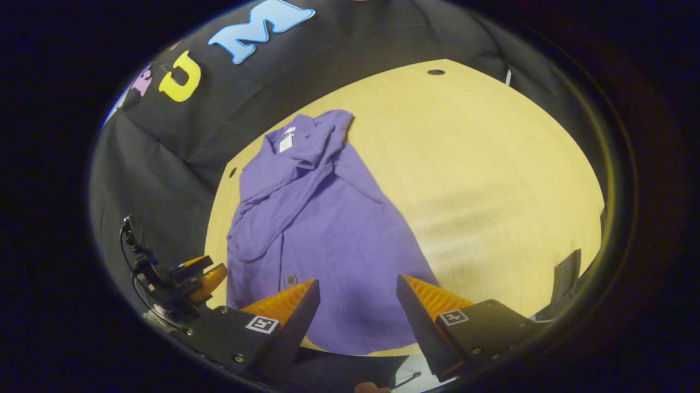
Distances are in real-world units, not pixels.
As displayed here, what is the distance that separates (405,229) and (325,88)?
2.045 ft

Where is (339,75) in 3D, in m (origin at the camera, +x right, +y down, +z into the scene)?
(-0.041, -0.507, 0.476)

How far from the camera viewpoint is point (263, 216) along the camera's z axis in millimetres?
311

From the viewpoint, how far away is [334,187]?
0.27 m

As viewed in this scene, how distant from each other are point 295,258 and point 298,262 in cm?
1.1

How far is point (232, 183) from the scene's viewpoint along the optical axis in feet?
1.87

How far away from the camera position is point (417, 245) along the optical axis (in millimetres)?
180

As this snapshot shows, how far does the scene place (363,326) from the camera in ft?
0.49

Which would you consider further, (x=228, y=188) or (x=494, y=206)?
(x=228, y=188)

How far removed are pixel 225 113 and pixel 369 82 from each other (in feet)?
1.97

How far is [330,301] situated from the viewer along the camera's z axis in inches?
7.25

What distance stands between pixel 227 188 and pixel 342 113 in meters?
0.55

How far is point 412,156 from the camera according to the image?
9.61 inches

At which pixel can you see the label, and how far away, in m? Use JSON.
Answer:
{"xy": [285, 141], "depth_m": 0.470}

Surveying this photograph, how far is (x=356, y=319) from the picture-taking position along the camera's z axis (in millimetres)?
159

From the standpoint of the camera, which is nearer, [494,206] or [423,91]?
[494,206]

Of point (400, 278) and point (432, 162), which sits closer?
point (400, 278)

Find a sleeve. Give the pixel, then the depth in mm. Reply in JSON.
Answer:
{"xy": [279, 213], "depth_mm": 291}

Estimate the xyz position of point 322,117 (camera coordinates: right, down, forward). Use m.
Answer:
(-0.077, -0.257, 0.426)
